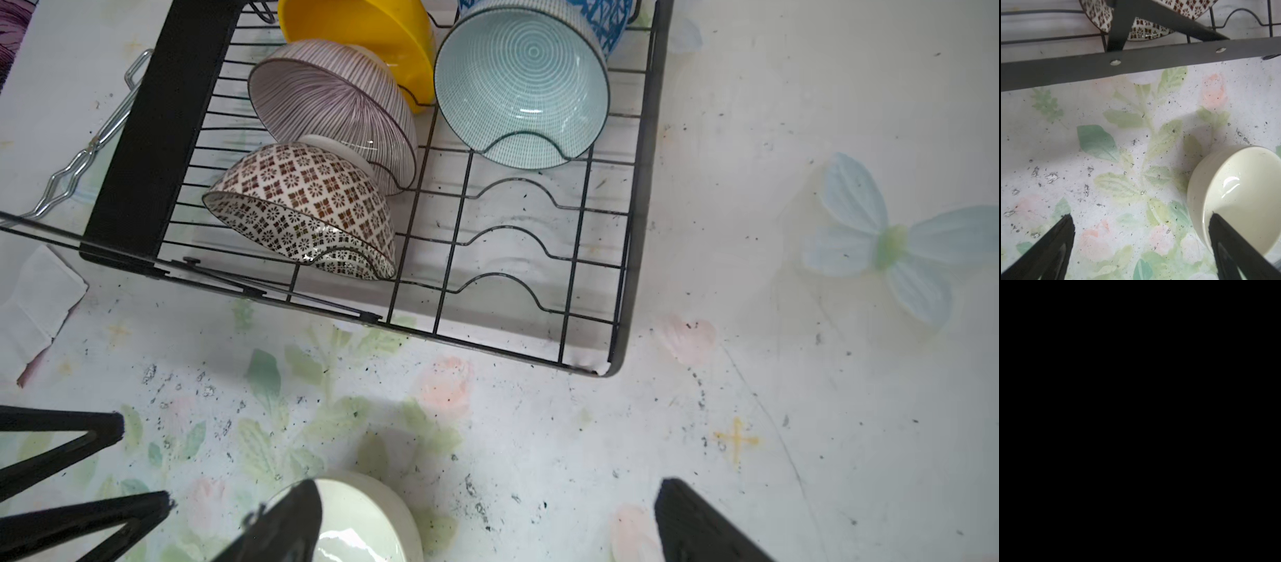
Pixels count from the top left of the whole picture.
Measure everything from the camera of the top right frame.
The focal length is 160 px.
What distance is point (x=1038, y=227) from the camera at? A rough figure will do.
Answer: Approximately 16 cm.
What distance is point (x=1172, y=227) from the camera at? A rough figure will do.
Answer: Approximately 20 cm.
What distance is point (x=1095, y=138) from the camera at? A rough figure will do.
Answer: Approximately 17 cm.
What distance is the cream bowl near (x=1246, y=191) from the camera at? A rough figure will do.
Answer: Approximately 20 cm.
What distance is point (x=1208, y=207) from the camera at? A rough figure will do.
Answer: Approximately 20 cm.
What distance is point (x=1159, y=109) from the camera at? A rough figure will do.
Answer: Approximately 19 cm.
